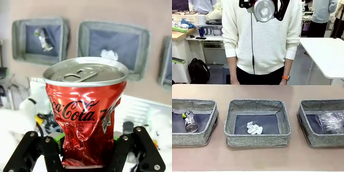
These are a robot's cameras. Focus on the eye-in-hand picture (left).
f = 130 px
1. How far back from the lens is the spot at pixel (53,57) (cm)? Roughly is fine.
~63 cm.
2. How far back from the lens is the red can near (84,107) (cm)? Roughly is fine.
~9 cm.
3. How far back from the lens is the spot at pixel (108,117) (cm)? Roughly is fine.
~10 cm.
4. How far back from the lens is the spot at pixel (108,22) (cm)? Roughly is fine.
~48 cm.
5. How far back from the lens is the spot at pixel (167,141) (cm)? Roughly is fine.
~53 cm.
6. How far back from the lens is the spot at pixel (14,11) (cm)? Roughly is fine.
~58 cm.
